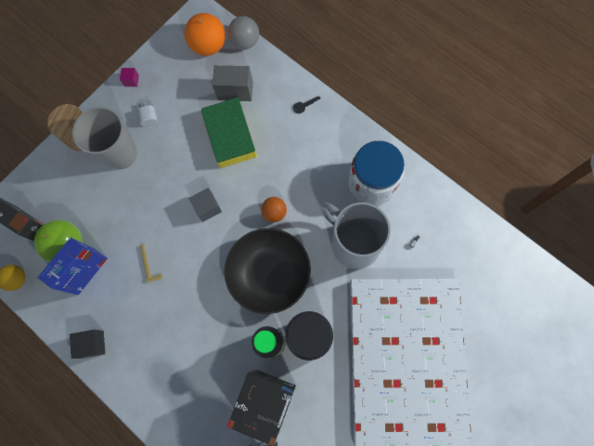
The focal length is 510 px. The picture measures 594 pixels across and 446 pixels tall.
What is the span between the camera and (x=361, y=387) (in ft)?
2.507

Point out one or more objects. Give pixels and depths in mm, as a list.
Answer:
- ball (11, 277): 814 mm
- book (408, 363): 770 mm
- hex key (147, 266): 844 mm
- block (87, 344): 785 mm

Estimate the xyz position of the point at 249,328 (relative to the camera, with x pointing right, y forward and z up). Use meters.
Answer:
(-0.077, 0.820, -0.169)

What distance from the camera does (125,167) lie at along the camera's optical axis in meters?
0.892

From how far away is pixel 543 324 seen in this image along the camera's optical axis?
80.6 cm

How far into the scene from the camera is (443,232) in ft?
2.781

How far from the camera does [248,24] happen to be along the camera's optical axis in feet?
2.939

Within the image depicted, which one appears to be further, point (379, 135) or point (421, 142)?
point (421, 142)

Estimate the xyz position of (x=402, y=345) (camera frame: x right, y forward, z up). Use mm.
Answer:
(161, 777, -186)

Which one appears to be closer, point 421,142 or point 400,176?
point 400,176

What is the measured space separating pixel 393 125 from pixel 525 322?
1.040 m

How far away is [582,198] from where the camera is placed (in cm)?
164.3

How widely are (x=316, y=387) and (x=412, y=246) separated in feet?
0.894

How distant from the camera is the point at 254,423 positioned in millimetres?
677

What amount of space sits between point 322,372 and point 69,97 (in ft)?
4.815

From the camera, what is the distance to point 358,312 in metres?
0.792

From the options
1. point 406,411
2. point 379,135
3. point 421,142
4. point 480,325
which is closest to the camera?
point 406,411

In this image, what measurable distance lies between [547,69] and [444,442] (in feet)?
4.840
